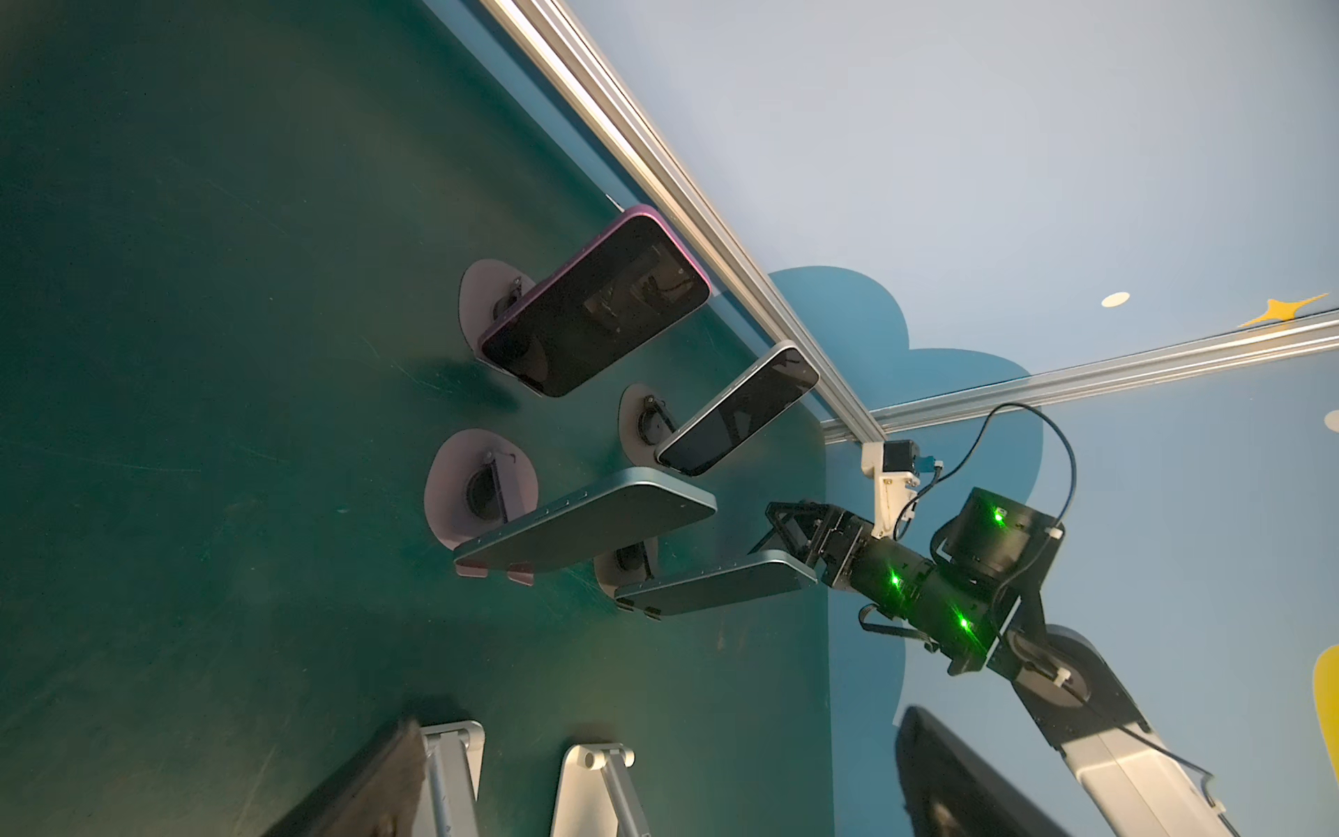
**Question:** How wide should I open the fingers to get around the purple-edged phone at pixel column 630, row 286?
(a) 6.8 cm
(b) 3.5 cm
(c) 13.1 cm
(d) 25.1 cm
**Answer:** a

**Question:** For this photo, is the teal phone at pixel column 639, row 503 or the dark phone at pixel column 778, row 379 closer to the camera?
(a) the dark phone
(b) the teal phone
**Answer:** b

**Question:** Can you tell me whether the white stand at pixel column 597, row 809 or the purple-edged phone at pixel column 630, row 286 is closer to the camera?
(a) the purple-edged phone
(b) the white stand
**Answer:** a

